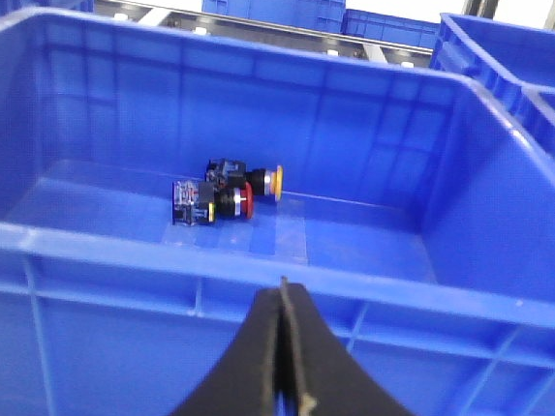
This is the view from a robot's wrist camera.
Input: Please tell me the depth of the spot at x=255, y=25 as seen from the camera.
Output: 1088 millimeters.
Input: Assess if the spot at x=106, y=313 is at a larger distance from the camera than the spot at x=147, y=149.
Output: No.
Input: Can you tell how far the spot at x=385, y=187 is from the camera?
Output: 527 millimeters.
Input: Report the depth value at the spot at x=382, y=116.
Output: 480 millimeters.
Input: How far off is the spot at x=106, y=313 from the spot at x=382, y=116?
Output: 351 millimeters.
Input: Quick one: depth of the spot at x=397, y=388?
Output: 238 millimeters.
